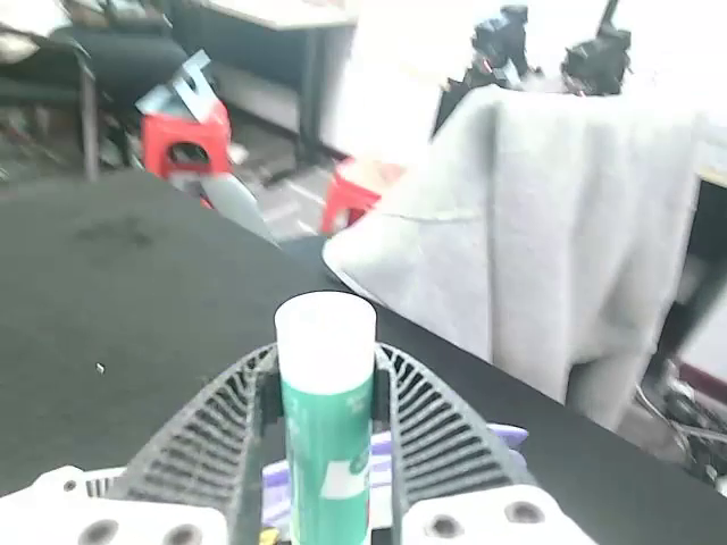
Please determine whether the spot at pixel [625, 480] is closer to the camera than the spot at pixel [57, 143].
Yes

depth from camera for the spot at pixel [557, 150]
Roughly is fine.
47 cm

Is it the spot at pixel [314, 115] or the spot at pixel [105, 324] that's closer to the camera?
The spot at pixel [105, 324]

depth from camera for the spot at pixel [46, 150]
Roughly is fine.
204 cm

